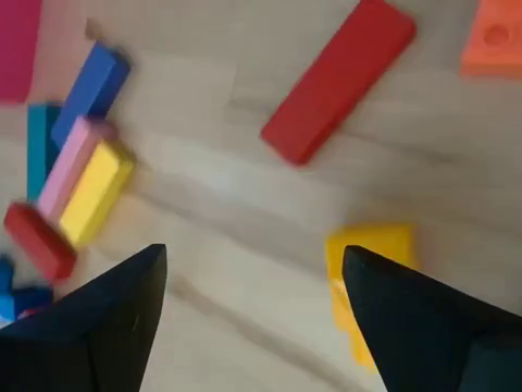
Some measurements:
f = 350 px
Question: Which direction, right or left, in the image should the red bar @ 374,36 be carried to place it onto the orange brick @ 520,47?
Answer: right

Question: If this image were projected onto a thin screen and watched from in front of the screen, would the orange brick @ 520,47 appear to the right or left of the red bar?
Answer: right

